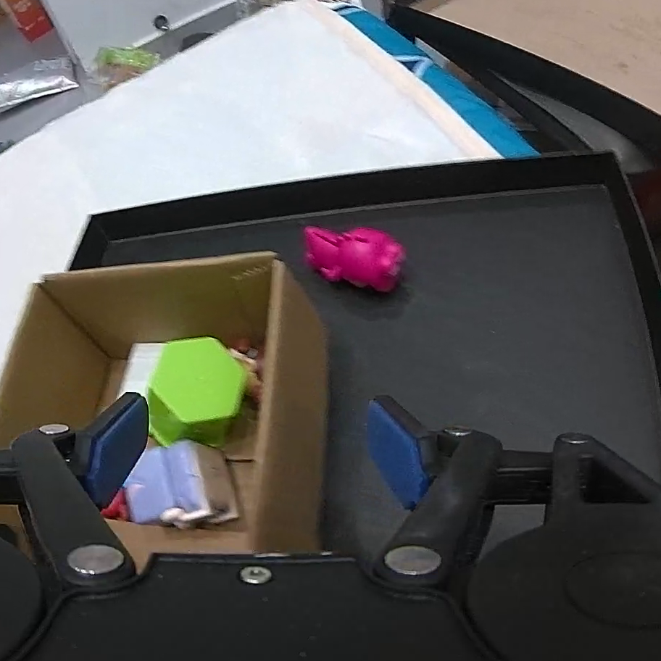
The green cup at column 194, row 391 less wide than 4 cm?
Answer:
no
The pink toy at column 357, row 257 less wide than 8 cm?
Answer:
yes
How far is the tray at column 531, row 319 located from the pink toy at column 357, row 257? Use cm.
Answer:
11.6
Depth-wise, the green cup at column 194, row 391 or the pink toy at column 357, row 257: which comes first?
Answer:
green cup
